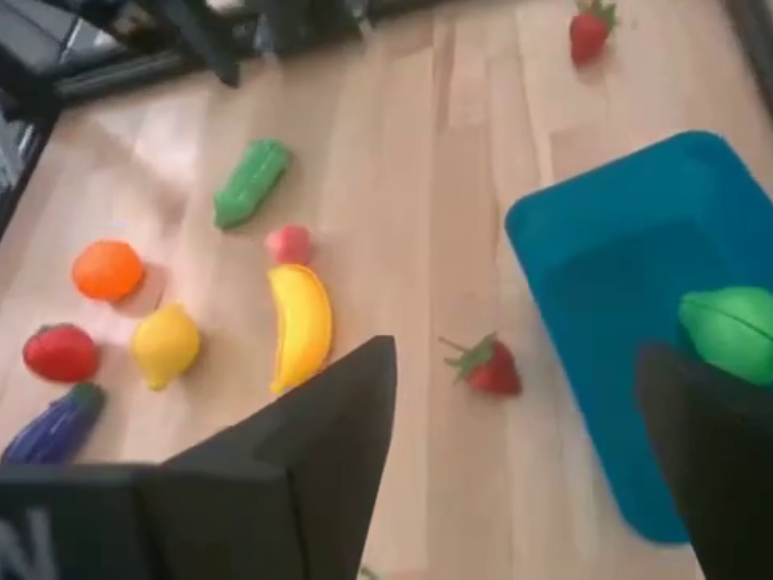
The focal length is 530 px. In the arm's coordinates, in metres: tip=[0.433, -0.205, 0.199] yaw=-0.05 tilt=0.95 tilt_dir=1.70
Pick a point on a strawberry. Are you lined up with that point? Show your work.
Strawberry: at (483, 364)
Spot straight below the gripper: (576, 526)
Error right in the image ≈ -0.041 m
Error up in the image ≈ 0.084 m
Image right, in the arm's axes = (cos(yaw), sin(yaw)) = (cos(-0.05), sin(-0.05)) = (0.999, -0.050)
Image up, in the arm's axes = (-sin(yaw), cos(yaw)) = (0.050, 0.999)
Move = error right × image right + error up × image up = -0.041 × (0.999, -0.050) + 0.084 × (0.050, 0.999) = (-0.037, 0.086) m
New position = tip + move = (0.433, -0.205) + (-0.037, 0.086) = (0.396, -0.119) m
Length of the move = √((-0.037)² + 0.086²) = 0.094 m
Lined up (within 0.02 m)? 0.094 ≥ 0.02, so no
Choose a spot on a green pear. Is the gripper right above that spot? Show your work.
Green pear: at (741, 323)
Spot straight below the gripper: (576, 526)
Error right in the image ≈ 0.092 m
Error up in the image ≈ 0.080 m
Image right, in the arm's axes = (cos(yaw), sin(yaw)) = (cos(-0.05), sin(-0.05)) = (0.999, -0.050)
Image up, in the arm's axes = (-sin(yaw), cos(yaw)) = (0.050, 0.999)
Move = error right × image right + error up × image up = 0.092 × (0.999, -0.050) + 0.080 × (0.050, 0.999) = (0.096, 0.075) m
New position = tip + move = (0.433, -0.205) + (0.096, 0.075) = (0.529, -0.130) m
Length of the move = √(0.096² + 0.075²) = 0.122 m
Lined up (within 0.02 m)? 0.122 ≥ 0.02, so no
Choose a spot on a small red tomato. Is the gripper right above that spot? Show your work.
Small red tomato: at (62, 356)
Spot straight below the gripper: (576, 526)
Error right in the image ≈ -0.366 m
Error up in the image ≈ 0.125 m
Image right, in the arm's axes = (cos(yaw), sin(yaw)) = (cos(-0.05), sin(-0.05)) = (0.999, -0.050)
Image up, in the arm's axes = (-sin(yaw), cos(yaw)) = (0.050, 0.999)
Move = error right × image right + error up × image up = -0.366 × (0.999, -0.050) + 0.125 × (0.050, 0.999) = (-0.359, 0.143) m
New position = tip + move = (0.433, -0.205) + (-0.359, 0.143) = (0.074, -0.062) m
Length of the move = √((-0.359)² + 0.143²) = 0.386 m
Lined up (within 0.02 m)? 0.386 ≥ 0.02, so no
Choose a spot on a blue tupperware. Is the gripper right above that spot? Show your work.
Blue tupperware: at (662, 226)
Spot straight below the gripper: (576, 526)
Error right in the image ≈ 0.076 m
Error up in the image ≈ 0.169 m
Image right, in the arm's axes = (cos(yaw), sin(yaw)) = (cos(-0.05), sin(-0.05)) = (0.999, -0.050)
Image up, in the arm's axes = (-sin(yaw), cos(yaw)) = (0.050, 0.999)
Move = error right × image right + error up × image up = 0.076 × (0.999, -0.050) + 0.169 × (0.050, 0.999) = (0.084, 0.165) m
New position = tip + move = (0.433, -0.205) + (0.084, 0.165) = (0.517, -0.040) m
Length of the move = √(0.084² + 0.165²) = 0.185 m
Lined up (within 0.02 m)? 0.185 ≥ 0.02, so no
